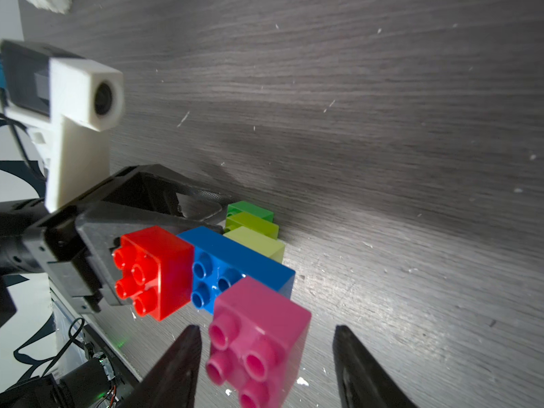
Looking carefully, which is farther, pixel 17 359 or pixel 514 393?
pixel 17 359

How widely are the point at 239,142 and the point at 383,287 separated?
143 millimetres

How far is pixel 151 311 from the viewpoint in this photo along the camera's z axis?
111 mm

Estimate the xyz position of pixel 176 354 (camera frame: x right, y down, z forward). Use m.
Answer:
(-0.032, 0.047, 0.076)

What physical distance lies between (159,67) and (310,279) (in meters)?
0.232

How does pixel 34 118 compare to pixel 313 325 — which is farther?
pixel 313 325

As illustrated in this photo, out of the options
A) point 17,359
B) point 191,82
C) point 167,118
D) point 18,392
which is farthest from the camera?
point 17,359

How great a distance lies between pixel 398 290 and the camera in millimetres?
139

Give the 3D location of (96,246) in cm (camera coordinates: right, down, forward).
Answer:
(-10.1, 2.3, 13.2)

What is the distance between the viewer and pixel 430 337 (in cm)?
13.3

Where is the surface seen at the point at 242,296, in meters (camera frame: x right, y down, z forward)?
(-0.011, 0.033, 0.087)

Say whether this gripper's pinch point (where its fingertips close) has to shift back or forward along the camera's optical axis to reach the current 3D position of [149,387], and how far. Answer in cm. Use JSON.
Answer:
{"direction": "back", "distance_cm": 3.1}

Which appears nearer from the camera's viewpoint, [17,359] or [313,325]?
[313,325]

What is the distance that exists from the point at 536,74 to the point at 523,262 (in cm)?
7.8

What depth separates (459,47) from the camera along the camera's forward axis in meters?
0.108

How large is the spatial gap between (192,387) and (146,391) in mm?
28

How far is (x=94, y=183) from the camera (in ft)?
0.536

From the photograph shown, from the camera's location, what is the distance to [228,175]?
0.199 metres

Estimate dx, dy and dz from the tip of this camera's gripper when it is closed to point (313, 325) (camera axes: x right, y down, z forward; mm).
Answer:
(30, 37, 82)

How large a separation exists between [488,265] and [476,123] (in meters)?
0.066

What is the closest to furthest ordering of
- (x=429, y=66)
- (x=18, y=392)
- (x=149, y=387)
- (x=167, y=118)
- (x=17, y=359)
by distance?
1. (x=149, y=387)
2. (x=429, y=66)
3. (x=167, y=118)
4. (x=18, y=392)
5. (x=17, y=359)

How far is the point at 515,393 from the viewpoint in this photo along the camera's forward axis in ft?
0.379

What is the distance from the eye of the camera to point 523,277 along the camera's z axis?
108 mm

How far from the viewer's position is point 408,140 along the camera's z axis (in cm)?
12.4

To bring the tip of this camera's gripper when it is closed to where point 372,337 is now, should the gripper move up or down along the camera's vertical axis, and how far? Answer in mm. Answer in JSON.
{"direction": "down", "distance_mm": 32}

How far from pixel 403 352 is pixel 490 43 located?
0.161 metres

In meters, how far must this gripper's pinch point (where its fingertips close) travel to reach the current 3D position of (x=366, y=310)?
0.085
